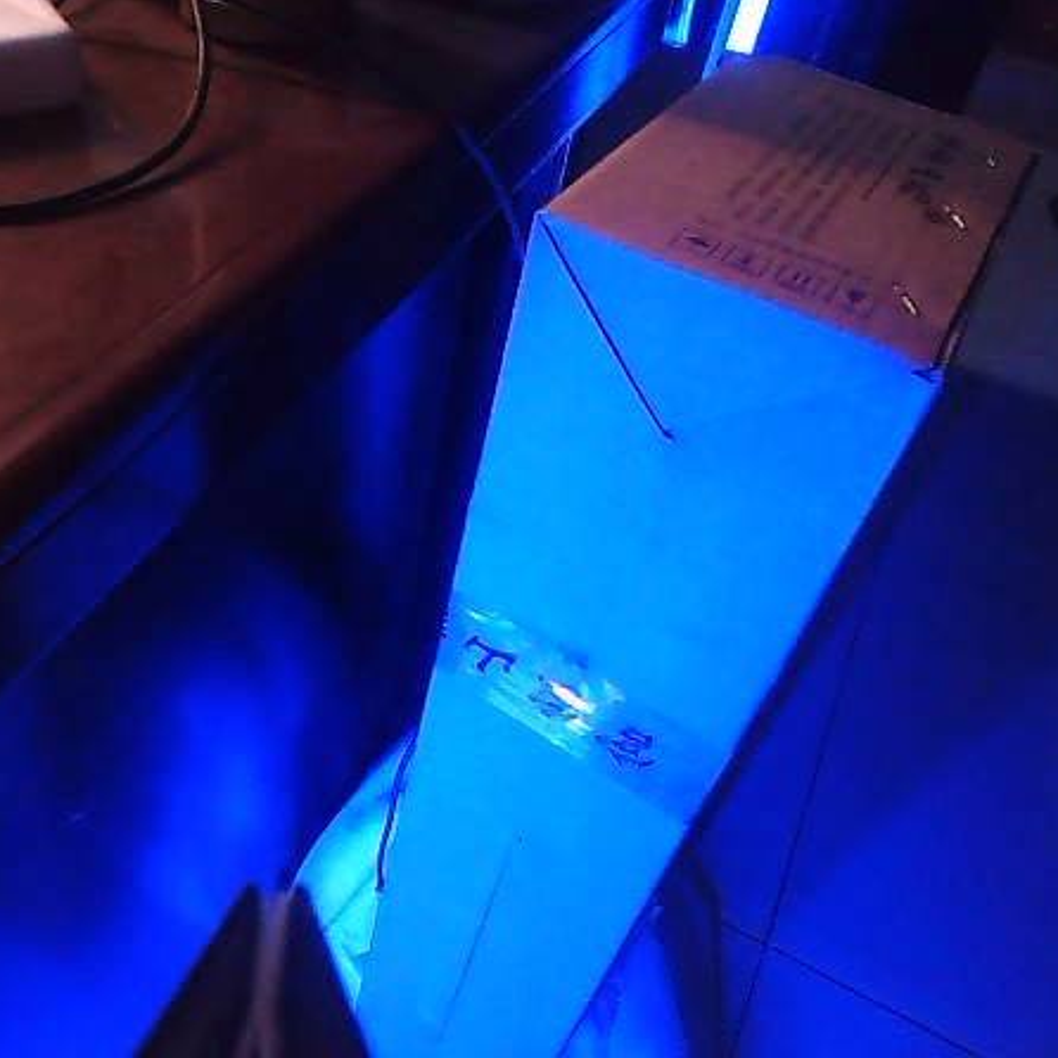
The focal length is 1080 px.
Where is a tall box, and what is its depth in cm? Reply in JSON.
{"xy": [736, 321], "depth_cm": 28.9}
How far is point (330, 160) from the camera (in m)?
0.38
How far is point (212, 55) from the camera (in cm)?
43.7
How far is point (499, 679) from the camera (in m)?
0.42
